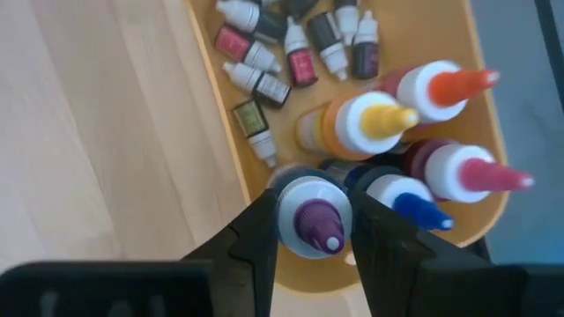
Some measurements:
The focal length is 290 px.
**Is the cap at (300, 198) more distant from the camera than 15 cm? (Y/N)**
N

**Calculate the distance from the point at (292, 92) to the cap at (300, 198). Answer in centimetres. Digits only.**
13.1

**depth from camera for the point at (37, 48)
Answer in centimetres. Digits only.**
18.9

